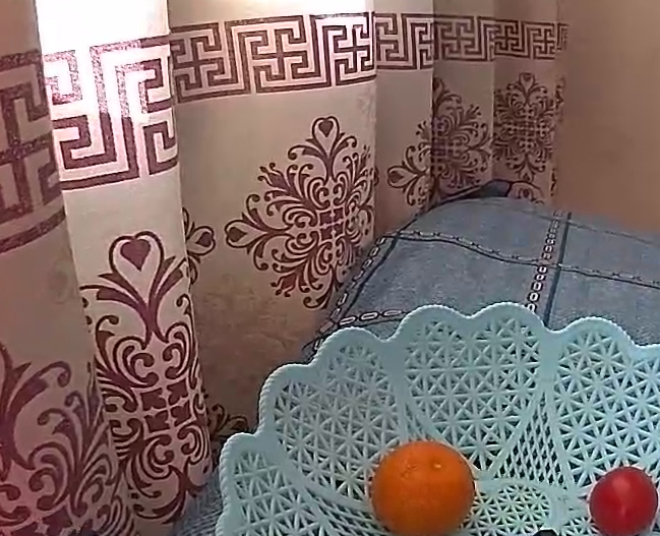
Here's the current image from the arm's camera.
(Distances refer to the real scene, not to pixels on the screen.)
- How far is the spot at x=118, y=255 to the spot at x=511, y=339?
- 6.8 inches
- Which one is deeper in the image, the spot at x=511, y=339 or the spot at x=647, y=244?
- The spot at x=647, y=244
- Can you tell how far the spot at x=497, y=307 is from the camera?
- 10.9 inches
